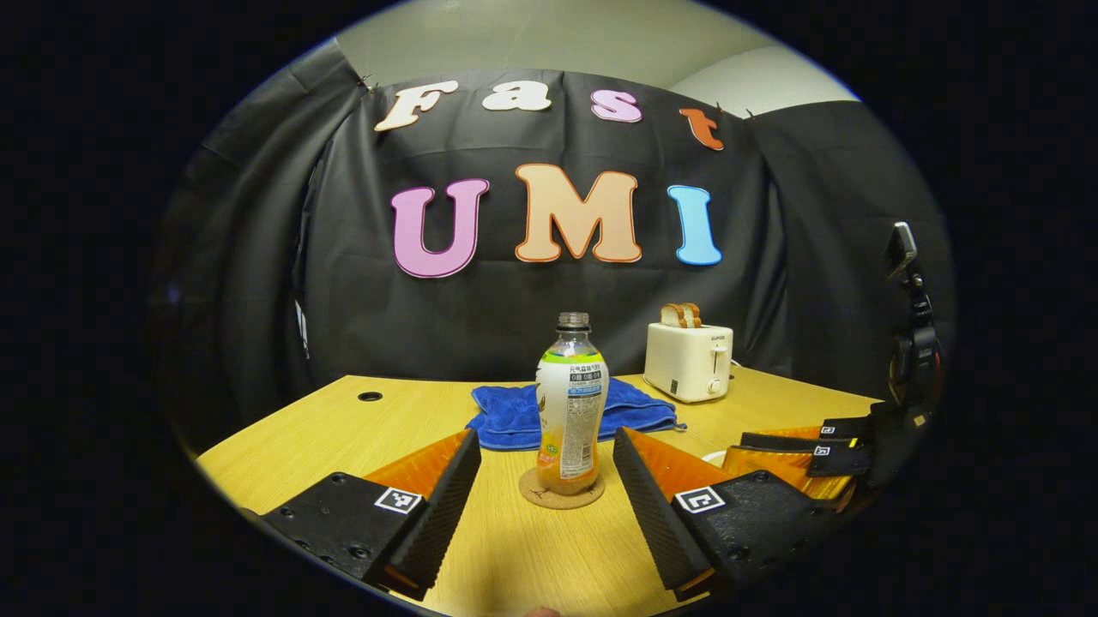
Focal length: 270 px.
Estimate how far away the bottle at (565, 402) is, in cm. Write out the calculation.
Actual span ≈ 5.2 cm
Endpoints: (537, 401), (604, 405)
Apparent span = √((604 − 537)² + (405 − 401)²) = 67 px
Distance = focal length × actual span / apparent span = 270 × 5.2 / 67 = 21.0 cm
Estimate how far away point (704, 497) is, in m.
0.06
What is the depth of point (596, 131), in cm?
68.0
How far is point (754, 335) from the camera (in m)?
0.73
